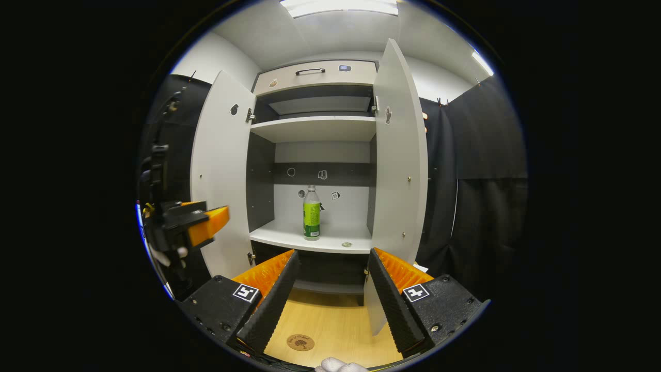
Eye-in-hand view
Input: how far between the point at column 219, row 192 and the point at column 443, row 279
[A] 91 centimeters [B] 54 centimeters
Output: [B]
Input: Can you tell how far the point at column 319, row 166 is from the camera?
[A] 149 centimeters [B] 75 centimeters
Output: [B]
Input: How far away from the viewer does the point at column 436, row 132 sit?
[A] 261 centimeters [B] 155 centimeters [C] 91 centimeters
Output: [C]
